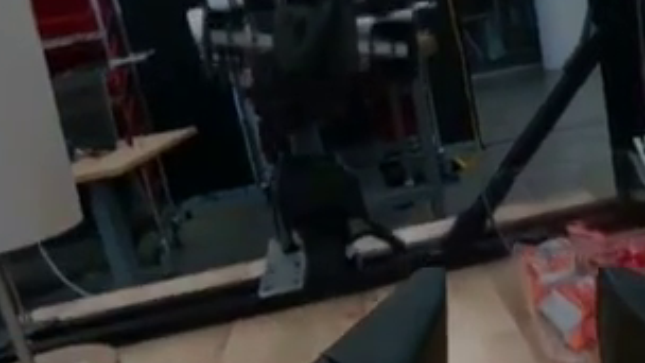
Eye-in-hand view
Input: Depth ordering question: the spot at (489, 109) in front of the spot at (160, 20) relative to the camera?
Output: Nope.
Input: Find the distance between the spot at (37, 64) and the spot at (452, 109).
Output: 4.08 meters.
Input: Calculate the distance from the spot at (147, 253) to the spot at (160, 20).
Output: 1.25 meters.
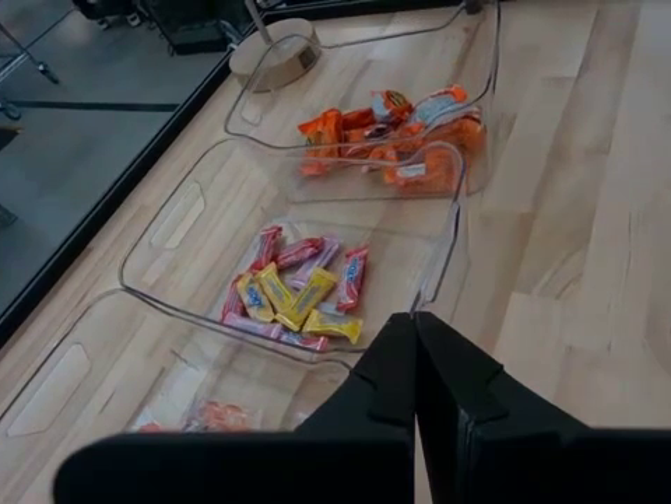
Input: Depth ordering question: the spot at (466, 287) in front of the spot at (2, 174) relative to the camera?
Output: Yep.
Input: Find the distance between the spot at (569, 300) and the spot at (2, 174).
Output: 3.48 meters.
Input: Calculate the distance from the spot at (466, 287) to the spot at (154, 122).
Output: 2.62 meters.
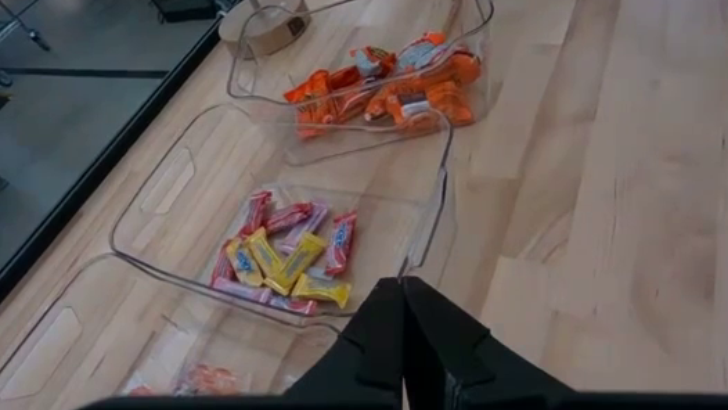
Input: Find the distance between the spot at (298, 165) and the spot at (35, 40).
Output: 3.97 meters.
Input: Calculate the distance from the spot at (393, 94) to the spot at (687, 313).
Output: 0.32 meters.
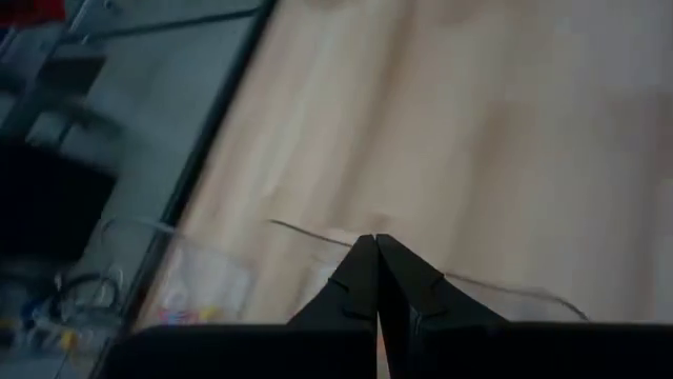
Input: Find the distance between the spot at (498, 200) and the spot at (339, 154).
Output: 0.19 meters.
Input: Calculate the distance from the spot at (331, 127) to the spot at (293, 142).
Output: 0.06 meters.
